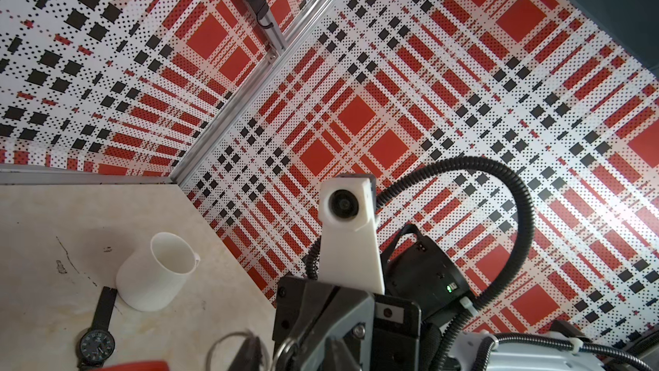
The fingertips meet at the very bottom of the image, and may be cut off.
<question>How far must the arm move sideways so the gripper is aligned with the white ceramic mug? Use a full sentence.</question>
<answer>The lateral shift required before the jaws line up with the white ceramic mug is 200 mm to the left.</answer>
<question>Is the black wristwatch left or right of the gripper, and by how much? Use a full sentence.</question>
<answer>In the left-right direction, the black wristwatch is displaced from the claw by 239 mm to the left.</answer>
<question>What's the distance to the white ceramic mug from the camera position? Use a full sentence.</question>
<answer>Looking through the camera, the white ceramic mug is about 383 mm away.</answer>
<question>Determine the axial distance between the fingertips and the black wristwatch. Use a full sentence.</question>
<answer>Only counting the approach direction, the black wristwatch is forward of the fingertip plane by 156 mm.</answer>
